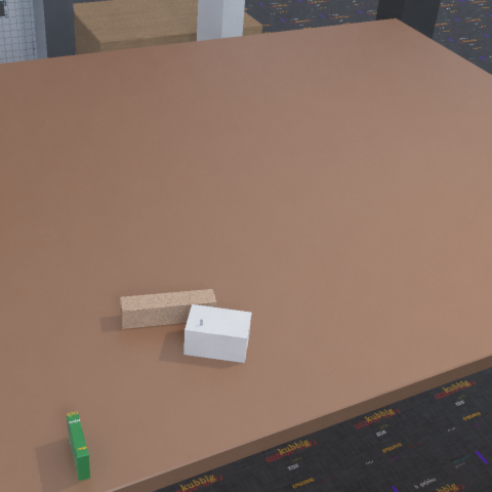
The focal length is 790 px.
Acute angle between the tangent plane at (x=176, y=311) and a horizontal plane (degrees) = 89
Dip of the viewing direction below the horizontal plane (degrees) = 36
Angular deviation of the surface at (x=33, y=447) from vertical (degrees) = 90
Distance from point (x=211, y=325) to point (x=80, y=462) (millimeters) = 258
